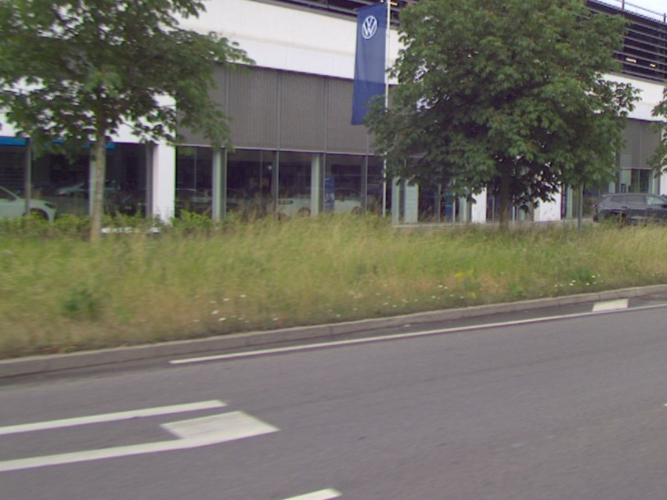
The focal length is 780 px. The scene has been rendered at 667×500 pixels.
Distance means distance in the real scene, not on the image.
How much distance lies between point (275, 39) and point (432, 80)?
552 inches

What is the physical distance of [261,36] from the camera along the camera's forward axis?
96.5 ft

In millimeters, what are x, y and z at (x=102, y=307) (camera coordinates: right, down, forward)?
(-2377, 564, 8241)

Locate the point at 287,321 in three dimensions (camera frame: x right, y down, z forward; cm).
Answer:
(-50, 77, 880)

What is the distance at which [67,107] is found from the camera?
12.4 m

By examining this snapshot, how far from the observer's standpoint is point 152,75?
13471 mm

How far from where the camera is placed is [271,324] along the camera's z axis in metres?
8.63

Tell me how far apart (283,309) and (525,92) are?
1022 centimetres

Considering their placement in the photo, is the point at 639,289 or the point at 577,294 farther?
the point at 639,289

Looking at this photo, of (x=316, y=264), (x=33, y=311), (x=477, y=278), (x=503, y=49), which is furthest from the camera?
(x=503, y=49)

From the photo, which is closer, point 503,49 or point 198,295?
point 198,295

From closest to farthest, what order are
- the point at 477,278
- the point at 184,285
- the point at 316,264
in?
the point at 184,285, the point at 316,264, the point at 477,278

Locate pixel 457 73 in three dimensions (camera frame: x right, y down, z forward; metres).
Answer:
(2.70, -3.68, 16.51)

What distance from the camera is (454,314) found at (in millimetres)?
10151

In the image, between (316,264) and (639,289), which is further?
(639,289)

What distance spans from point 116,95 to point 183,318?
21.2 ft

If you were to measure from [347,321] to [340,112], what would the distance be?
2385cm

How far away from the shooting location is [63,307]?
8.22 meters

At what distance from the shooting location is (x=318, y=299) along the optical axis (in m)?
9.91

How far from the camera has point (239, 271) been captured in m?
10.4

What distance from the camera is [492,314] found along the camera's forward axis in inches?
412

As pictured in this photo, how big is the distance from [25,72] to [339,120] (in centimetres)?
2096

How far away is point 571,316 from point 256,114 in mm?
21139
